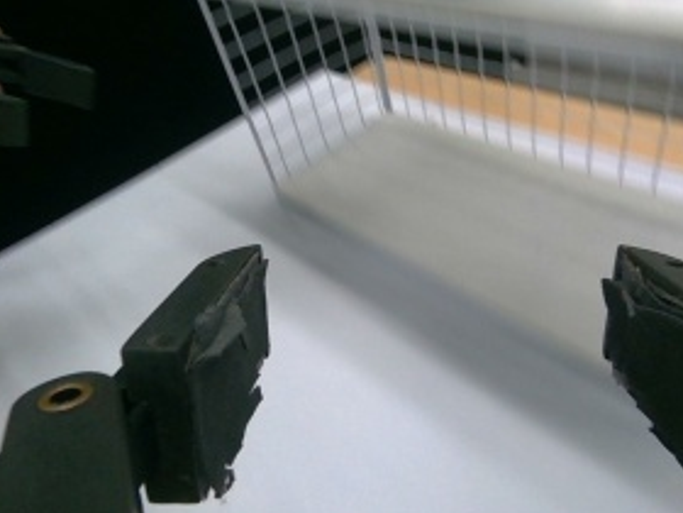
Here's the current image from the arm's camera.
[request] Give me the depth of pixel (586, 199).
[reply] 379 mm.
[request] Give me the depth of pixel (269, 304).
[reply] 408 mm.
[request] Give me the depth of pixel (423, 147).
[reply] 485 mm.
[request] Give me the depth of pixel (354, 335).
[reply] 365 mm.
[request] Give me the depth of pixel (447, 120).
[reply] 513 mm.
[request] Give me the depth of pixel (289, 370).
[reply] 358 mm.
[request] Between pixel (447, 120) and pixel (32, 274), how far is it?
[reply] 414 mm.
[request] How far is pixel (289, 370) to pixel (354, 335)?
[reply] 49 mm.
